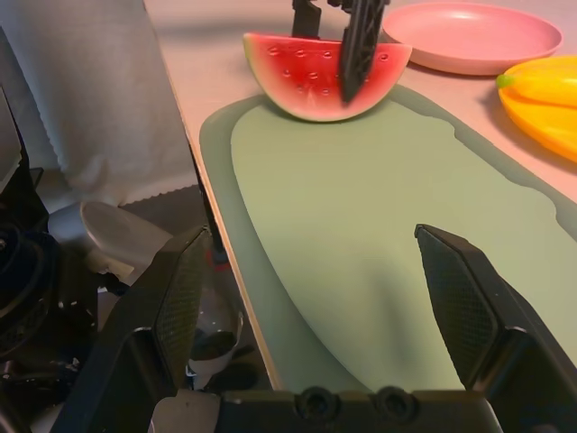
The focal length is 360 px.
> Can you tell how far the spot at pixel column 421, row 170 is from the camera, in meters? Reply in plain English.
The spot at pixel column 421, row 170 has a depth from the camera of 0.276 meters.
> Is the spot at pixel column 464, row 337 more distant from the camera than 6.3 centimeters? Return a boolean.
True
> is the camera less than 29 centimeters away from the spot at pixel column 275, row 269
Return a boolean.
True
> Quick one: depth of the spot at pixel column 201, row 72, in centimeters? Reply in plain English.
The z-distance from the camera to the spot at pixel column 201, row 72 is 40.0 centimeters.
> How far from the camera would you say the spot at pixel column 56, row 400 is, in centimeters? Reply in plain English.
The range from the camera to the spot at pixel column 56, row 400 is 31.0 centimeters.
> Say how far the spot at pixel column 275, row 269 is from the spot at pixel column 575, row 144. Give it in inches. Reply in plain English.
A straight line from the spot at pixel column 275, row 269 to the spot at pixel column 575, row 144 would be 9.8 inches long.
